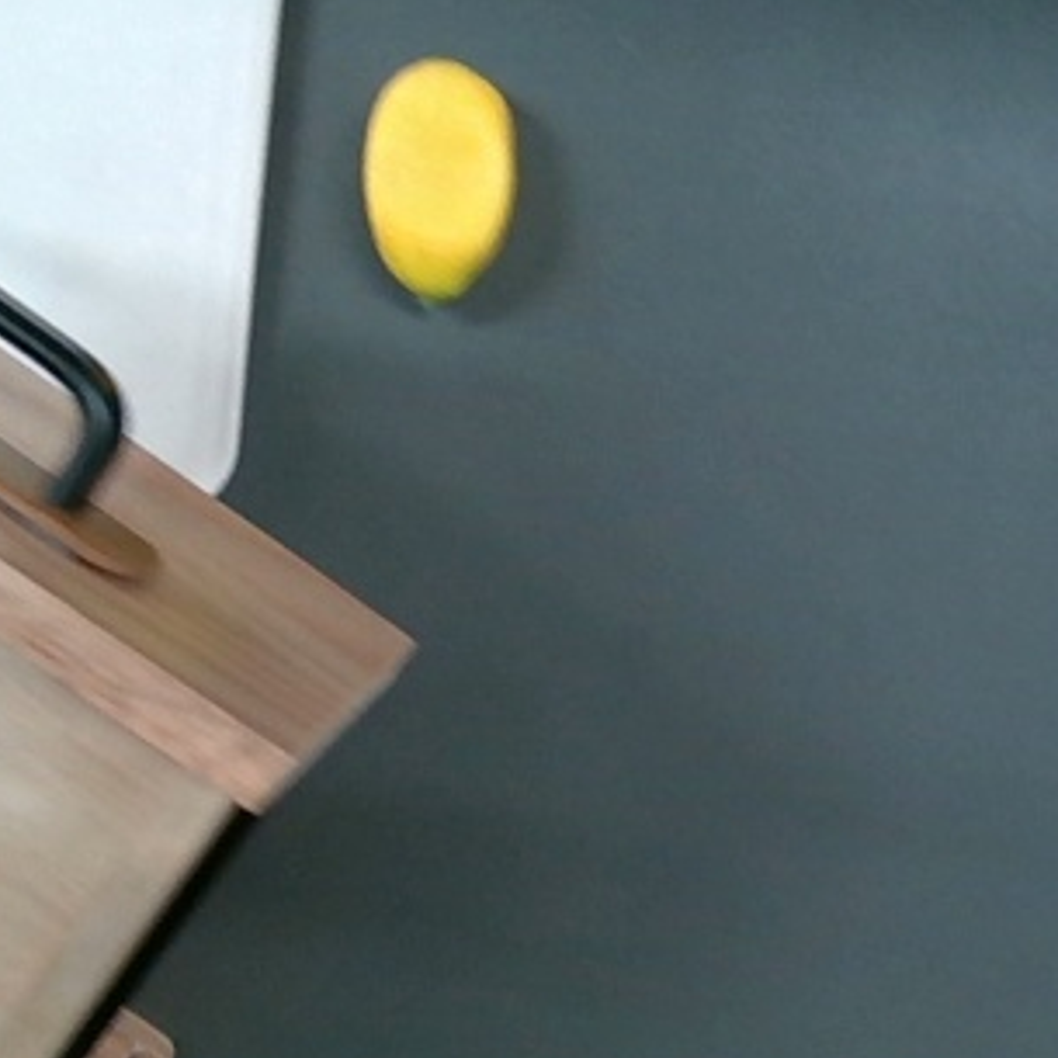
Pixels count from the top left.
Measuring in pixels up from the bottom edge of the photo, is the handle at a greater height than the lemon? no
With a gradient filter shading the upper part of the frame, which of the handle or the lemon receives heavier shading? the lemon
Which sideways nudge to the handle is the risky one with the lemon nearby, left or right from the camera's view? right
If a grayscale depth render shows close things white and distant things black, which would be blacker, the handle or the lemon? the lemon
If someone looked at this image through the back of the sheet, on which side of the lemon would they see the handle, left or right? right
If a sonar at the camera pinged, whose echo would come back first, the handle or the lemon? the handle
